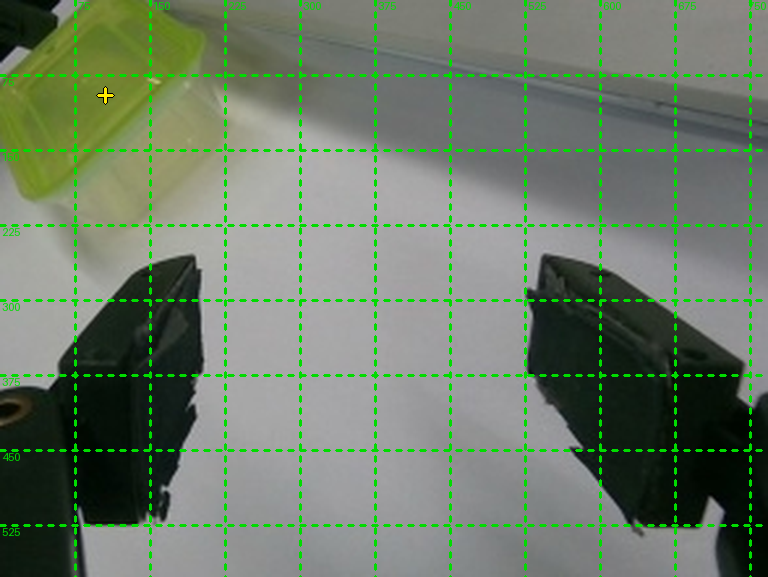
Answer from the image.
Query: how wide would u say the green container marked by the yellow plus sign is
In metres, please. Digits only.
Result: 0.11
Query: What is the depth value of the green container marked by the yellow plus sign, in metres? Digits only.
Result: 0.28
